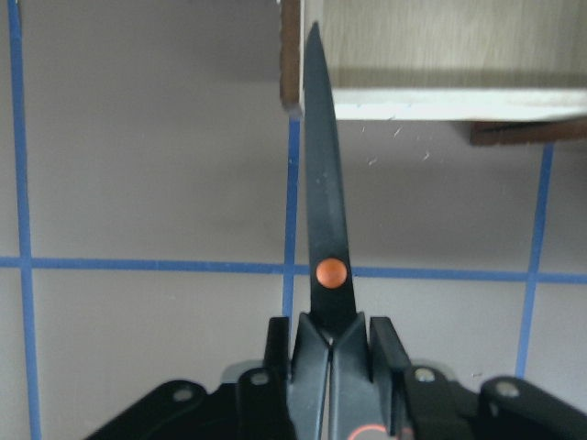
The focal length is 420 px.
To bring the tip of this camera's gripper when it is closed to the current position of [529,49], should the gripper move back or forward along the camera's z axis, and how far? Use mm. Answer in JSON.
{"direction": "forward", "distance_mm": 99}

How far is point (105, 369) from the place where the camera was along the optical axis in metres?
0.397

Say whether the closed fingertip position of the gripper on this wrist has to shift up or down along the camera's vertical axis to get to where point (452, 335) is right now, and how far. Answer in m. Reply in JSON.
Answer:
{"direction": "down", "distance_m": 0.056}

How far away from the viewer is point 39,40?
361 mm

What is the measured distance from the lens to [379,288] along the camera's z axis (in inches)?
15.97

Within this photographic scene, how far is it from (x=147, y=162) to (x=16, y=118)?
0.117 metres

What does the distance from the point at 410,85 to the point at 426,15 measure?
0.043 m

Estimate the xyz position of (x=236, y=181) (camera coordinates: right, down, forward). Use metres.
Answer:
(-0.056, -0.034, 0.386)

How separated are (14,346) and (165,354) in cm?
13.8

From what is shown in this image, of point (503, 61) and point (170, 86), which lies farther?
point (170, 86)

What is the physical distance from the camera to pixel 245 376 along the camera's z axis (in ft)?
0.379

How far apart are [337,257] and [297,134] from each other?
25.3 centimetres

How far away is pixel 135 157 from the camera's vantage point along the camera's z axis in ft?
1.238

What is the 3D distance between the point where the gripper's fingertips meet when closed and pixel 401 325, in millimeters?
270

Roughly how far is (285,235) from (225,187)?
71 millimetres

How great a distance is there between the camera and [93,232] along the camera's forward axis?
38.2cm

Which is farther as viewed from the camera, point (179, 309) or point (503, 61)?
point (179, 309)

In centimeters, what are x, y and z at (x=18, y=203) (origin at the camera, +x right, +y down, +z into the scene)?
(-24.8, -1.3, 37.7)

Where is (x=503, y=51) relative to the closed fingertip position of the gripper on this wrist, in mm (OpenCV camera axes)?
(115, -161, 99)

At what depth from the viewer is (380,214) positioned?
398mm

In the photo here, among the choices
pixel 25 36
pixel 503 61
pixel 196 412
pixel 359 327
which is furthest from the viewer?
pixel 25 36

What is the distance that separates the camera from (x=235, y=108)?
0.379 m

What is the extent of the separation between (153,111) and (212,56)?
71mm

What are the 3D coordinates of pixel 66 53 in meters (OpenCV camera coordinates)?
(-0.199, -0.143, 0.364)

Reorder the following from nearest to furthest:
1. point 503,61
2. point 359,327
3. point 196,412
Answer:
1. point 196,412
2. point 359,327
3. point 503,61

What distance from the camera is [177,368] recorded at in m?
0.401

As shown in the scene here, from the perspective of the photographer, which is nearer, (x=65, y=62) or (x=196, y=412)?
(x=196, y=412)
